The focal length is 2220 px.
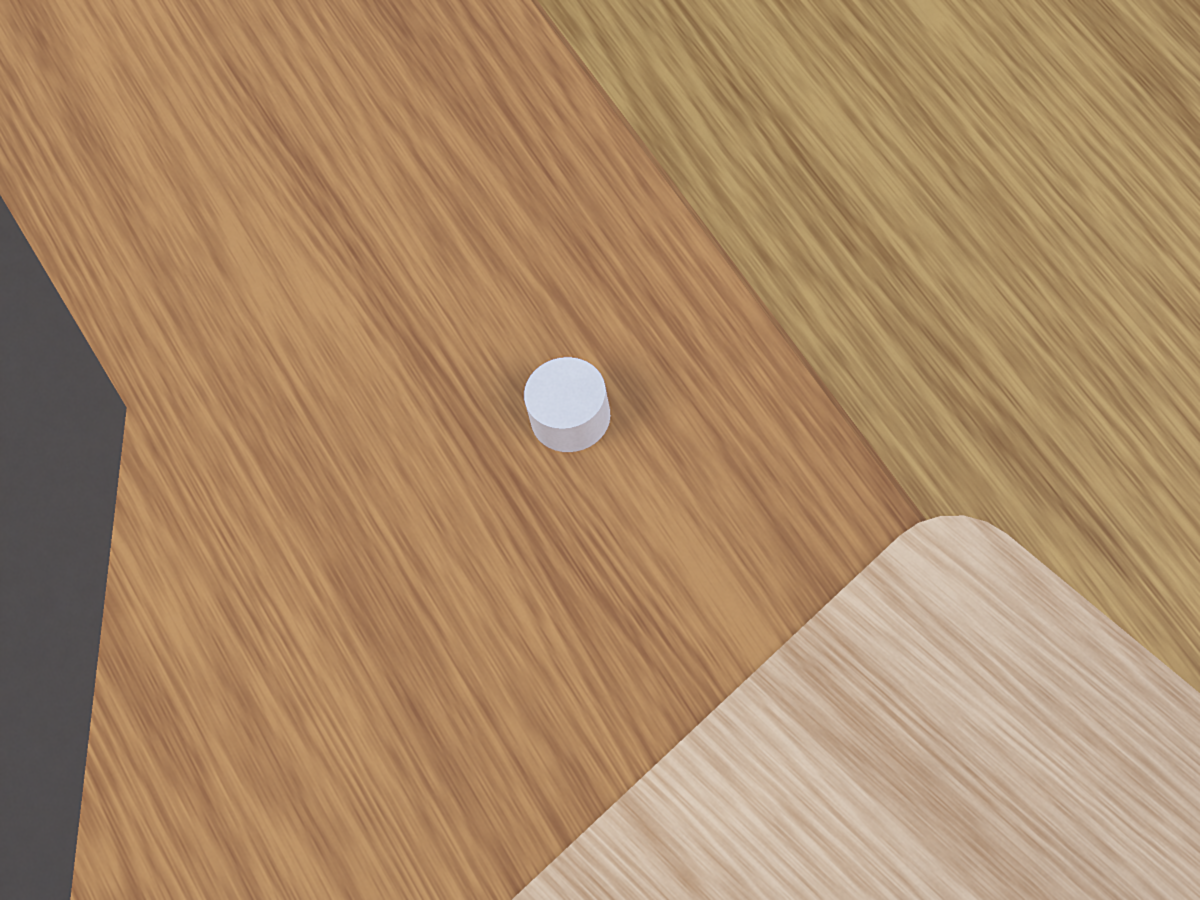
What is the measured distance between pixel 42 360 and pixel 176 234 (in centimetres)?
23.0

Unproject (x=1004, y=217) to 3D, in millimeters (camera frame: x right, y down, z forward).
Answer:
(271, -156, 1488)

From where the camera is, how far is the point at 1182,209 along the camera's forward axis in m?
1.476

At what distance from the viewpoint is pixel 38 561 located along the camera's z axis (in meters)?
0.334

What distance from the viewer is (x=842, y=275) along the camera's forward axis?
4.853ft

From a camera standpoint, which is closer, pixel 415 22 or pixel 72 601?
pixel 72 601

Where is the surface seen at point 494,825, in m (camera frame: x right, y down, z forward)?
(-0.023, 0.082, 0.482)

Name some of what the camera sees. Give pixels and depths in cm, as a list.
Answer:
- cap (567, 404): 51.6 cm

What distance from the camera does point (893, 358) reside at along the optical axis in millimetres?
1445

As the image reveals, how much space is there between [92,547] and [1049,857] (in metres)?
0.217

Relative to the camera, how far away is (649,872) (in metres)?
0.472

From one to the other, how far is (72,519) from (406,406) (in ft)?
0.619

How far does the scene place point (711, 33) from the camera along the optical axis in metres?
1.587

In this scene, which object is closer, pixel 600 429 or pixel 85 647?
pixel 85 647

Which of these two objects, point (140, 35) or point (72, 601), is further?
point (140, 35)

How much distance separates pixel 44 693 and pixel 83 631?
2.1 cm

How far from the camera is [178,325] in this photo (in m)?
0.552

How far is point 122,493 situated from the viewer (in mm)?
531
